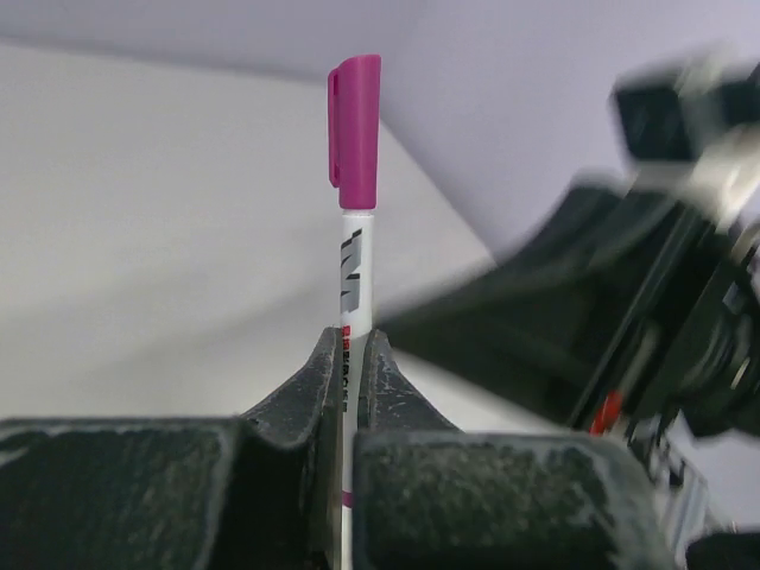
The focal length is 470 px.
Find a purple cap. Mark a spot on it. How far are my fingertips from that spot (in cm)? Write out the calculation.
Where the fingertips would meet: pixel (382, 346), depth ~ 14.9 cm
Purple cap: pixel (354, 80), depth ~ 11.8 cm
Ahead = object depth - fingertip depth = 11.8 - 14.9 = -3.1 cm
Right of the fingertips ~ -0.7 cm
Down from the fingertips ~ -7.2 cm
Total distance = sqrt(ahead**2 + right**2 + down**2) = sqrt((-3.1)**2 + (-0.7)**2 + (-7.2)**2) = 7.9 cm
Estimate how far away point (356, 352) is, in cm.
12.6
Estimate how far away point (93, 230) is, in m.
0.370
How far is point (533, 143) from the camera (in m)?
0.671
